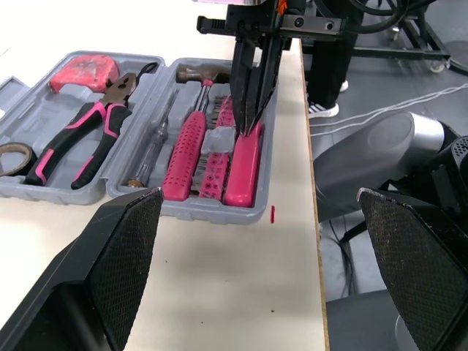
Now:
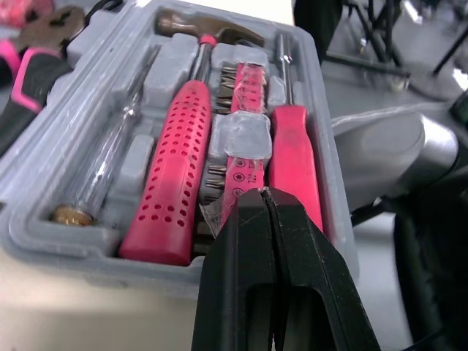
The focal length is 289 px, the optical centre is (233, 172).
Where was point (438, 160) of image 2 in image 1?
[427, 147]
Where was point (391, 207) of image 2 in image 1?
[397, 188]
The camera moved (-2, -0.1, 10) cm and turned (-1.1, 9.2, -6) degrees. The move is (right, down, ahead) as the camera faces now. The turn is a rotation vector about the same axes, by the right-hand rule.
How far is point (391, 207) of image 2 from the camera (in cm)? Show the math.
Same point in image 1: (397, 188)
Lens distortion: small
Without the rotation = (397, 188) rotated by (1.1, -9.2, 6) degrees = (338, 195)
Disparity in x = 338 - 391 = -53 px
Pixels from centre = 338 - 233 = 105 px
Depth = (focal length · move right - pixels from centre · move ahead) / disparity = (289 · (-2) - 105 · 10) / (-53) = (-578 - 1050) / (-53) = -1628 / (-53) = 30.7 cm
